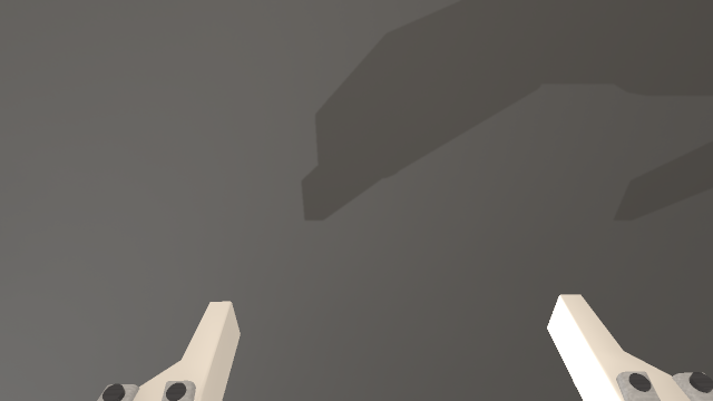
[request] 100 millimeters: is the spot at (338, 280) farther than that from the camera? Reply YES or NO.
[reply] YES
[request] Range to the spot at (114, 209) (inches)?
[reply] about 5.7 inches
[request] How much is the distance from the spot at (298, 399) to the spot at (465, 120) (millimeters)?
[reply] about 166 millimeters
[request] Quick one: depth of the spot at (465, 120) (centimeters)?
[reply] about 12.6 centimeters
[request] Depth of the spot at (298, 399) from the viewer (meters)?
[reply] about 0.210 meters
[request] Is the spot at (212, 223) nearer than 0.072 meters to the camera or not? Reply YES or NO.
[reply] NO
